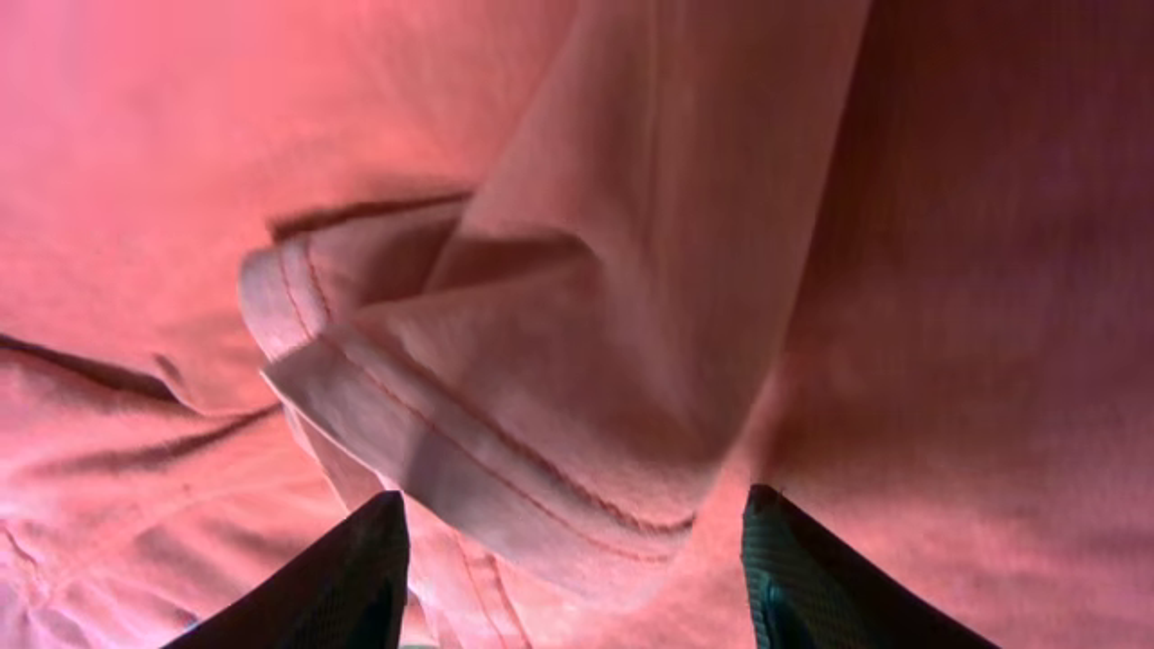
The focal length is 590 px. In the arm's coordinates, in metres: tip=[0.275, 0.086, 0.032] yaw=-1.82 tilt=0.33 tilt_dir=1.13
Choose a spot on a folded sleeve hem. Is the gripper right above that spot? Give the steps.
Folded sleeve hem: pixel (487, 449)
Spot straight below the gripper: (571, 535)
Offset right in the picture ≈ -0.015 m
Offset up in the picture ≈ 0.012 m
Picture right, in the arm's axes = (cos(yaw), sin(yaw)) = (cos(-1.82), sin(-1.82)) = (-0.247, -0.969)
Picture up, in the arm's axes = (-sin(yaw), cos(yaw)) = (0.969, -0.247)
Move = offset right × picture right + offset up × picture up = -0.015 × (-0.247, -0.969) + 0.012 × (0.969, -0.247) = (0.015, 0.012) m
Target = tip + move = (0.275, 0.086) + (0.015, 0.012) = (0.290, 0.098) m
Distance to move = √(0.015² + 0.012²) = 0.019 m
Lined up (within 0.02 m)? 0.019 < 0.02, so yes
